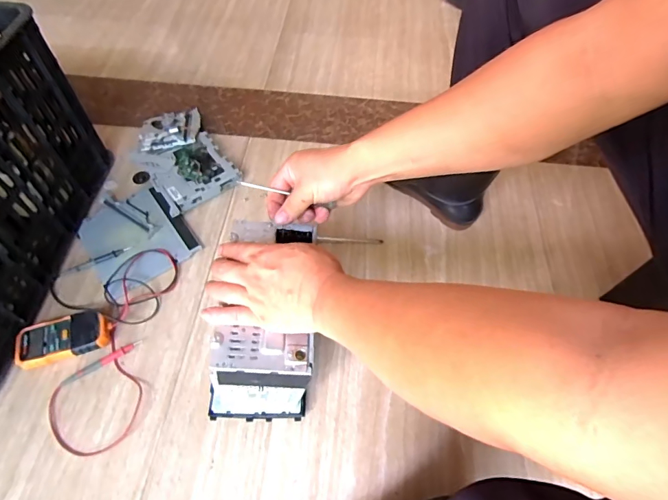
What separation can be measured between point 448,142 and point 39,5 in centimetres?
125.8

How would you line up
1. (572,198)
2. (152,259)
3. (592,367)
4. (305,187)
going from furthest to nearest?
1. (572,198)
2. (152,259)
3. (305,187)
4. (592,367)

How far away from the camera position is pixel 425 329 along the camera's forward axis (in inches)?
8.72

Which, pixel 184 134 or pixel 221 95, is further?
pixel 221 95

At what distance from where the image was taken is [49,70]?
628mm

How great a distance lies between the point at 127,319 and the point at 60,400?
135mm

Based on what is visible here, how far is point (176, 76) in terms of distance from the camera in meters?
0.959

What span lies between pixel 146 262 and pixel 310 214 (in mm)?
347

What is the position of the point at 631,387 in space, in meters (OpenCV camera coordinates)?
(0.101, 0.047, 0.141)

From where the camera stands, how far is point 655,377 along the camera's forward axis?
0.137m

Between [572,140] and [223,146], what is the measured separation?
65.7 cm

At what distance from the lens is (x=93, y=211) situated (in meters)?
0.738

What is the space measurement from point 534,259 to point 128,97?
35.12 inches

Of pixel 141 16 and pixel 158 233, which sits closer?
pixel 158 233

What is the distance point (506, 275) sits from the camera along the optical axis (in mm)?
685

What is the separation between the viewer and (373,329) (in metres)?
0.272

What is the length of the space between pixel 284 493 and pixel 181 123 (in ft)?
2.233

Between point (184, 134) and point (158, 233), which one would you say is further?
point (184, 134)

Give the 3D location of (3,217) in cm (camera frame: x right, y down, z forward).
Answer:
(-44.9, -4.4, 56.1)

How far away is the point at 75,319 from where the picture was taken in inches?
24.31

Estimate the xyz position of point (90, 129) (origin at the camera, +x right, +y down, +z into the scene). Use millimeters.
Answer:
(-434, -215, 736)

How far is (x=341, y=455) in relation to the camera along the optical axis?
0.544 metres

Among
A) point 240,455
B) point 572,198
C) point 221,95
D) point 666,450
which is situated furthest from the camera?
point 221,95
